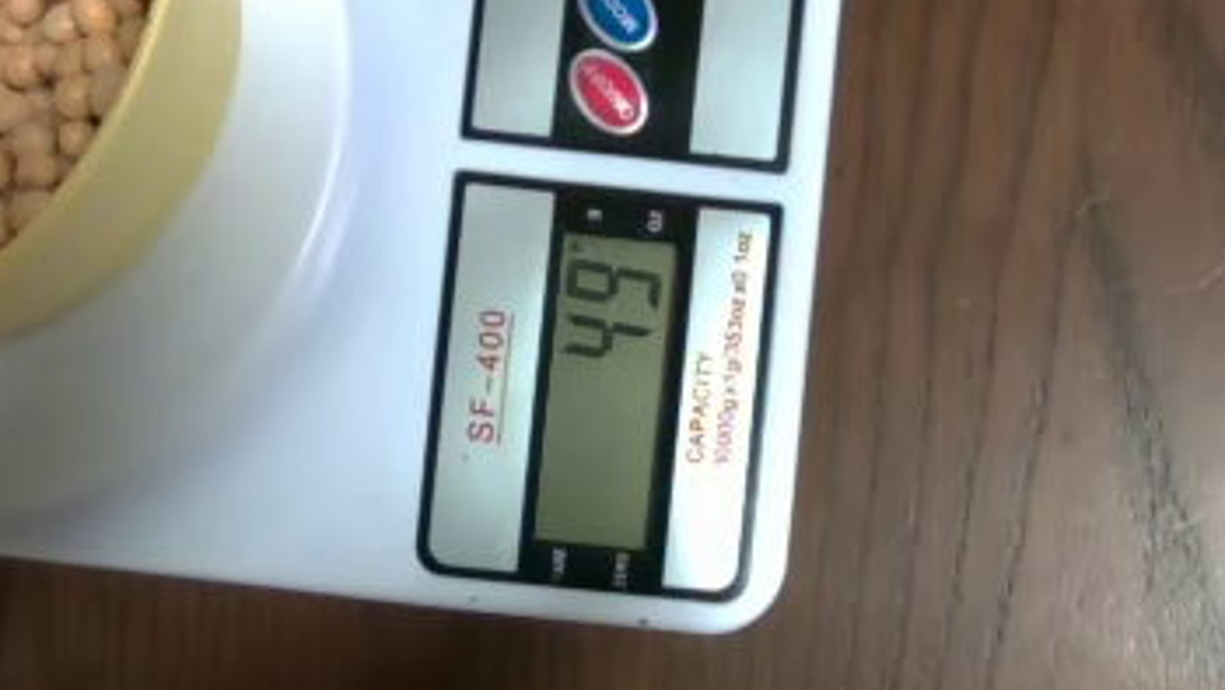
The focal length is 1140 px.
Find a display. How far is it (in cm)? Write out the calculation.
Position in the image: (617, 295)
Edges: (587, 543), (624, 241)
Size in pixels = √((624 − 587)² + (543 − 241)²) = 304 px
Actual size ≈ 5.2 cm
Depth = focal length × actual size / size in pixels = 1140 × 5.2 / 304 = 19.5 cm
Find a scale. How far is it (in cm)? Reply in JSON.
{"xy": [421, 394], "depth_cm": 19.4}
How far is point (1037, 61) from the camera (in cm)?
20.7
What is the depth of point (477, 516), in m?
0.194
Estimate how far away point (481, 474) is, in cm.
19.4
